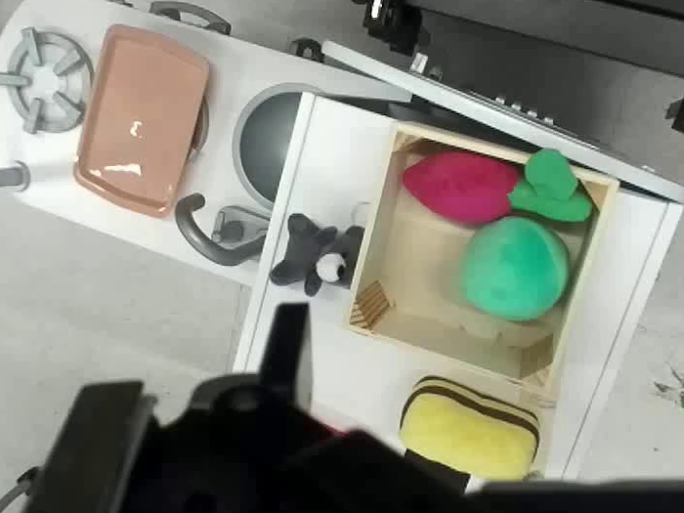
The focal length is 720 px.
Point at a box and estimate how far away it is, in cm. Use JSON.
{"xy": [413, 309], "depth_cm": 49.8}
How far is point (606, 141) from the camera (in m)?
1.188
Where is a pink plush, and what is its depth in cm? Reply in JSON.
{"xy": [461, 182], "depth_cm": 42.1}
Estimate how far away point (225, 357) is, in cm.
150.7
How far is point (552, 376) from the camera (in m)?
0.416
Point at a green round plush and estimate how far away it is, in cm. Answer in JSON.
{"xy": [513, 270], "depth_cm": 41.1}
